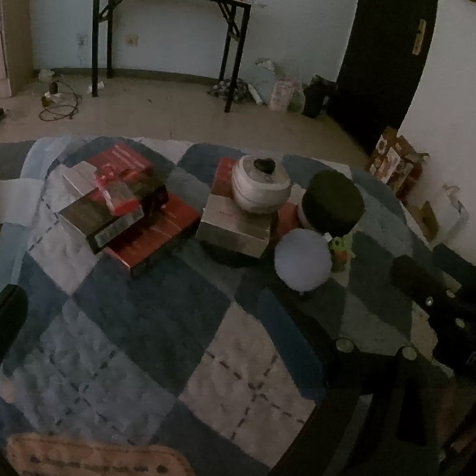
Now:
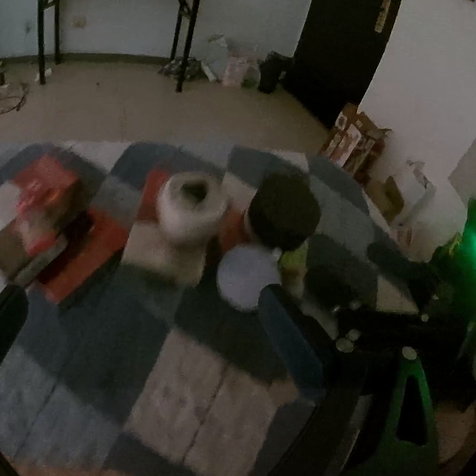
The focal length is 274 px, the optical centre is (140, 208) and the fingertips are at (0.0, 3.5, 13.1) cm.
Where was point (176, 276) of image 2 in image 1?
[244, 246]
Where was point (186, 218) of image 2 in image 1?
[259, 185]
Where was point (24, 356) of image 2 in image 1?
[86, 320]
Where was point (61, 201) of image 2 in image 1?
[138, 179]
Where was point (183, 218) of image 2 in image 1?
[257, 187]
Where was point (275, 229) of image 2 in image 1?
[328, 215]
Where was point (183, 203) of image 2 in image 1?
[255, 175]
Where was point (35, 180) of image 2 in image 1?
[112, 161]
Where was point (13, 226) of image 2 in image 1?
[93, 195]
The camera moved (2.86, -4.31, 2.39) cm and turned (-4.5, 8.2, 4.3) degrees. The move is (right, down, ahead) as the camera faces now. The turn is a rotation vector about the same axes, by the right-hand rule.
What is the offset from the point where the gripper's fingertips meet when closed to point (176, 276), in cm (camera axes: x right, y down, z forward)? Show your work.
Match in image 1: (244, 246)
Lens distortion: small
With the camera's turn undone = (244, 246) rotated by (4.5, -8.2, -4.3) degrees = (202, 217)
Disparity in y = 217 - 276 = -59 px
Pixels from centre = 217 - 208 = 9 px
Depth = (focal length * move down - pixels from centre * move ahead) / disparity = (274 * (-4.31) - 9 * 2.39) / (-59) = (-1180.94 - 21.51) / (-59) = -1202.45 / (-59) = 20.4 cm
Right of the camera ≈ 2.7 cm
Down from the camera ≈ 5.2 cm
From the fingertips = (right, down, depth) - fingertips = (2.7, 5.2, 20.4) - (0.0, 3.5, 13.1) = (2.7, 1.7, 7.3) cm
Between the fingers? no
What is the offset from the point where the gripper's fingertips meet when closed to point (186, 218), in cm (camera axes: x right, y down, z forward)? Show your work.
Match in image 1: (259, 185)
Lens distortion: small
With the camera's turn undone = (259, 185) rotated by (4.5, -8.2, -4.3) degrees = (213, 158)
Disparity in y = 158 - 218 = -60 px
Pixels from centre = 158 - 208 = -50 px
Depth = (focal length * move down - pixels from centre * move ahead) / disparity = (274 * (-4.31) - (-50) * 2.39) / (-60) = (-1180.94 - (-119.5)) / (-60) = -1061.44 / (-60) = 17.7 cm
Right of the camera = (x - centre x) * depth / focal length = (186 - 140) * 17.7 / 274 = 3.0 cm
Down from the camera = (y - centre y) * depth / focal length = (218 - 208) * 17.7 / 274 = 0.6 cm
From the fingertips = (right, down, depth) - fingertips = (3.0, 0.6, 17.7) - (0.0, 3.5, 13.1) = (3.0, -2.9, 4.6) cm
Between the fingers? no
